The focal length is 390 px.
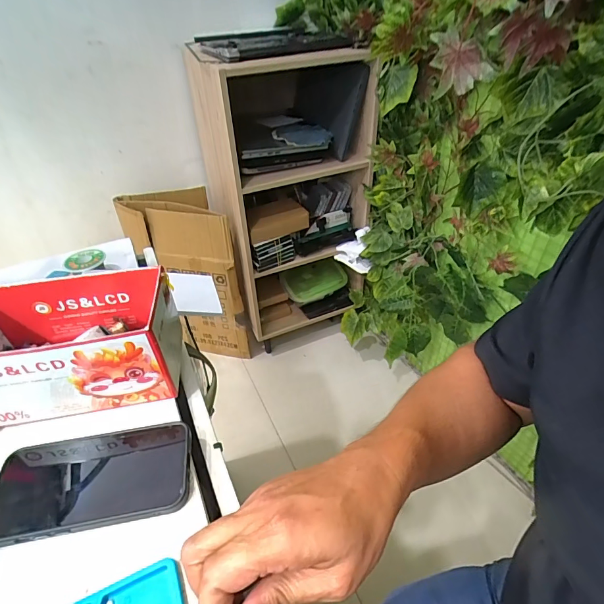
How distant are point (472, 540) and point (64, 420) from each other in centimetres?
95.1

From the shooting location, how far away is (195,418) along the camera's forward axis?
1.235ft

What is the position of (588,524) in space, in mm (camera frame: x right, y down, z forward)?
(161, 124, 216)

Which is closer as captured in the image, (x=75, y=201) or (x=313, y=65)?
(x=313, y=65)

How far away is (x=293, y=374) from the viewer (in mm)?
1350

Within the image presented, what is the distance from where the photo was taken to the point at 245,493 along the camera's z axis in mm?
1018

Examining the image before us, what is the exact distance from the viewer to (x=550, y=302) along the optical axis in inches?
10.47

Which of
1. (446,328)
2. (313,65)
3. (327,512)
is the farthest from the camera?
(446,328)

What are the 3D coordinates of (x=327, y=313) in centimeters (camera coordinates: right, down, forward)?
(9.4, 4.2, 139.0)

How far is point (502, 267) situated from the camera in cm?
77.8

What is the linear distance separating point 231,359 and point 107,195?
724 millimetres

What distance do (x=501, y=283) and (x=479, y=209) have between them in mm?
204

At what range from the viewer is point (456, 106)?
0.800 meters

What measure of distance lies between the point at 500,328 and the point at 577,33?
41.6 cm

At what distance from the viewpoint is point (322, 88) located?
94.6 centimetres

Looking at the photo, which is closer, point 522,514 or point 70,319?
point 70,319

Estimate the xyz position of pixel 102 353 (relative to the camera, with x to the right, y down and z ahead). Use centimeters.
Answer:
(-16.4, 4.2, 31.6)

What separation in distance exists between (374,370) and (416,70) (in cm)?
88.4

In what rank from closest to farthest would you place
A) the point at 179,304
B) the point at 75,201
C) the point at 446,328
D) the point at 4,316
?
1. the point at 4,316
2. the point at 179,304
3. the point at 446,328
4. the point at 75,201

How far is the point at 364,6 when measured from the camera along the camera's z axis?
0.846 meters

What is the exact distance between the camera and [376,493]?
0.850 ft

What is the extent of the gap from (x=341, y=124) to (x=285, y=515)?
995 millimetres

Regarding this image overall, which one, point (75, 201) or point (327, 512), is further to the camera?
point (75, 201)
